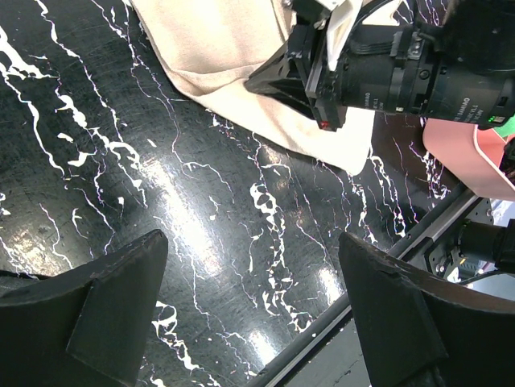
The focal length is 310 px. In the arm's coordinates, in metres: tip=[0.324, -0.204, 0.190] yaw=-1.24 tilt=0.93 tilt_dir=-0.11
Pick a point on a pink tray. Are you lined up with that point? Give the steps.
Pink tray: pixel (471, 152)
Going straight down, the gripper lands at: (165, 206)
Offset right in the image ≈ 0.394 m
Offset up in the image ≈ 0.066 m
Image right, in the arm's axes = (cos(yaw), sin(yaw)) = (cos(-1.24), sin(-1.24)) = (0.325, -0.946)
Image up, in the arm's axes = (-sin(yaw), cos(yaw)) = (0.946, 0.325)
Move = offset right × image right + offset up × image up = 0.394 × (0.325, -0.946) + 0.066 × (0.946, 0.325) = (0.190, -0.351) m
New position = tip + move = (0.324, -0.204) + (0.190, -0.351) = (0.514, -0.555) m
Length of the move = √(0.190² + (-0.351)²) = 0.399 m
Lined up (within 0.02 m)? 0.399 ≥ 0.02, so no
